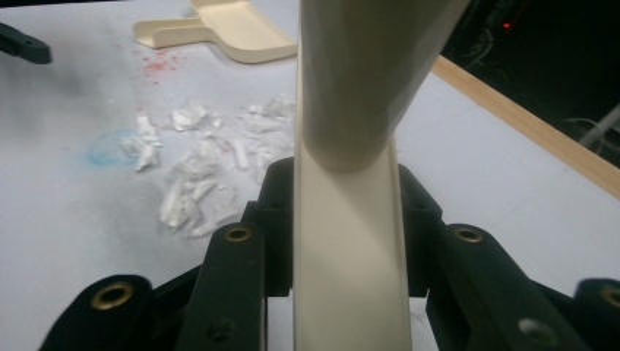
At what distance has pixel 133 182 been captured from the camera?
0.244m

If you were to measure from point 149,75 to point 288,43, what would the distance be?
18.1cm

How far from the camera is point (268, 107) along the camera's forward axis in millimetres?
327

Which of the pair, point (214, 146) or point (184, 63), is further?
point (184, 63)

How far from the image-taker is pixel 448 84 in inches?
16.56

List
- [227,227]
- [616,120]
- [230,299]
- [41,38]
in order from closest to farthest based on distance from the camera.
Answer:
[230,299] < [227,227] < [41,38] < [616,120]

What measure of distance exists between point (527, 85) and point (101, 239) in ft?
6.250

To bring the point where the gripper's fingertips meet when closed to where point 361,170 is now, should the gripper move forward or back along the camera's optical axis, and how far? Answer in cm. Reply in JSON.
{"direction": "back", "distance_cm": 2.5}

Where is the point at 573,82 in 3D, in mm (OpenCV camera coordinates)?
(1155, -405, 1378)

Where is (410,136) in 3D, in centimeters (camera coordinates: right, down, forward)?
(10.5, -4.0, 33.2)

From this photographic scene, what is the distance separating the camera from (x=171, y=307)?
6.5cm

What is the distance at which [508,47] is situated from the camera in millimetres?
1647

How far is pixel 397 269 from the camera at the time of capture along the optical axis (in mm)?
73

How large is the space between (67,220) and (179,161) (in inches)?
3.36

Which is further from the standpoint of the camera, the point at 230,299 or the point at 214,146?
the point at 214,146

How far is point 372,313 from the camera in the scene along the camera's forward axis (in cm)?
6.8

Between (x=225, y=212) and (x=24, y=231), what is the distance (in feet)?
0.420

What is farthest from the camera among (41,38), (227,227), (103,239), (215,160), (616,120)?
(616,120)

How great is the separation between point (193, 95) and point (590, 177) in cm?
44.0

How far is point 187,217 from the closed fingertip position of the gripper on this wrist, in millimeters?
151

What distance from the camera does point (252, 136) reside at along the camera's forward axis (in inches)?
11.64

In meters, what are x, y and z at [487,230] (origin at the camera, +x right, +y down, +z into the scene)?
(0.149, 0.046, 0.264)

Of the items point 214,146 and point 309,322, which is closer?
point 309,322

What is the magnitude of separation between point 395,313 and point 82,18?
1.638 feet

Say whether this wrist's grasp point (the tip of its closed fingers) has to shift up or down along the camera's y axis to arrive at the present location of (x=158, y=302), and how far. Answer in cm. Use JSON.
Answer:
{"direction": "down", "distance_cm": 1.9}

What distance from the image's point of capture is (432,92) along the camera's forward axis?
1.308 ft

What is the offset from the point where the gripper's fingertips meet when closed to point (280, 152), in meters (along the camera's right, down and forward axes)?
(-0.035, -0.027, 0.175)
